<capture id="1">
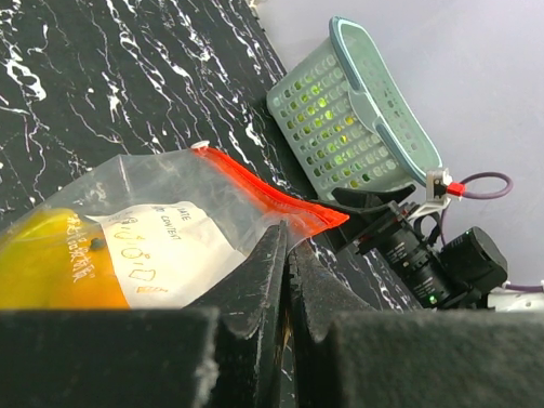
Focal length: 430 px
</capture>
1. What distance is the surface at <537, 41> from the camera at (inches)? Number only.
26.6
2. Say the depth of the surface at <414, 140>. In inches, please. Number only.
29.0
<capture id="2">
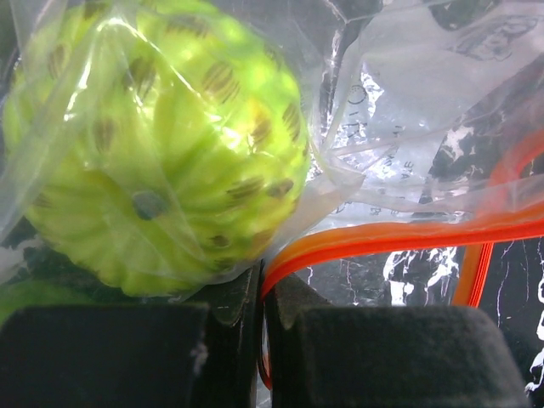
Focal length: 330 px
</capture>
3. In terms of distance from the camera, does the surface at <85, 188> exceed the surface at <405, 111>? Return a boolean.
false
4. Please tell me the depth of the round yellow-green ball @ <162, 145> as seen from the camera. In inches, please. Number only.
3.8
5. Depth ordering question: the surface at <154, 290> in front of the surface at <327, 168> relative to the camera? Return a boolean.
true
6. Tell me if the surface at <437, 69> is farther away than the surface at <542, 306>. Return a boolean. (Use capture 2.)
false
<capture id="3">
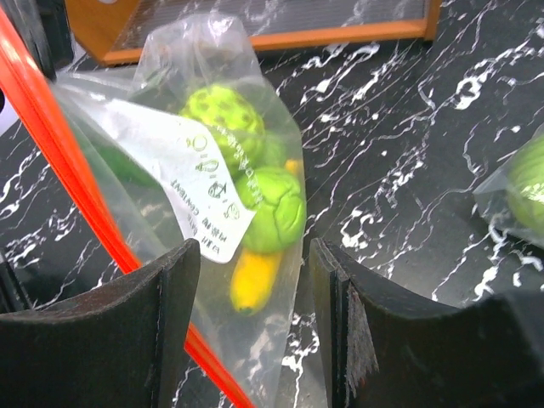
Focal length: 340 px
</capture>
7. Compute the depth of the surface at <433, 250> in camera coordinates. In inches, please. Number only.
12.1
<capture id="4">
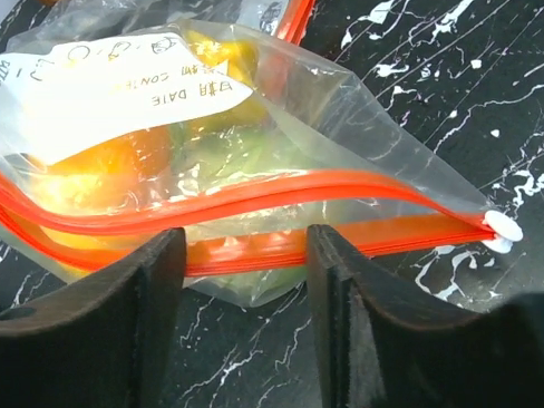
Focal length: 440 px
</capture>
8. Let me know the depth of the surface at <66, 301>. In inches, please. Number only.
3.2
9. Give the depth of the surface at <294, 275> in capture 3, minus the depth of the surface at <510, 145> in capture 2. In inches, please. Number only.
5.2
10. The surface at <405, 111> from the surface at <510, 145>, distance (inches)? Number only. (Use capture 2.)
3.3
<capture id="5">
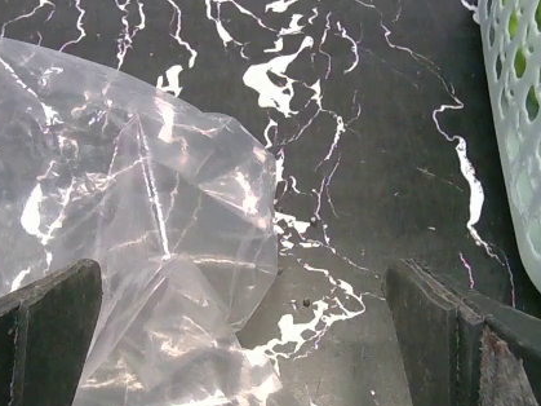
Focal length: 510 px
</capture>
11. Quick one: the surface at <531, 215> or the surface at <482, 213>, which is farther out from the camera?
surface at <482, 213>
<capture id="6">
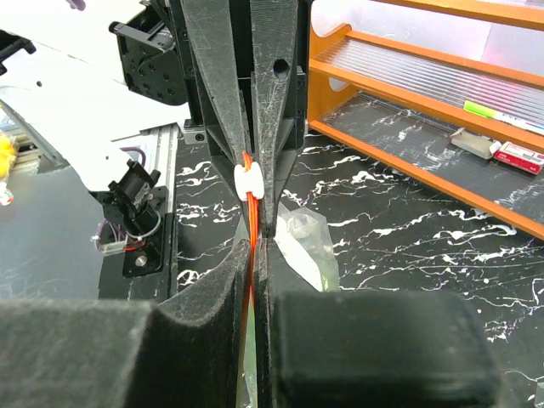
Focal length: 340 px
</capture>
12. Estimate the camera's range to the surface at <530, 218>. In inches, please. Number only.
20.0
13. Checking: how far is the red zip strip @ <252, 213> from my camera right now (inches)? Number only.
5.9
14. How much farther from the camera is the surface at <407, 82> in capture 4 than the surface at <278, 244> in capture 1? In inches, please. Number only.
6.2
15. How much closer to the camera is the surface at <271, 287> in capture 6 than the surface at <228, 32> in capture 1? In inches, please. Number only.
24.8
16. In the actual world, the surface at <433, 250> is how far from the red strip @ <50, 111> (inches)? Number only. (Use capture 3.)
12.0
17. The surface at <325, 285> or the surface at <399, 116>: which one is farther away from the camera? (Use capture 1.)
surface at <399, 116>
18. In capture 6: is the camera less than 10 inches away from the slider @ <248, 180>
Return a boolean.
true
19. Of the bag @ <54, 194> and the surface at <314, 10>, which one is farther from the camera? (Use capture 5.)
surface at <314, 10>
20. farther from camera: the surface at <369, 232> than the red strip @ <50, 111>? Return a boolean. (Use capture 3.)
true
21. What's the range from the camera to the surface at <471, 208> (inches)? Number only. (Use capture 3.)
12.2
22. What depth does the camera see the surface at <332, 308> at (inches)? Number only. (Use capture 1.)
3.2
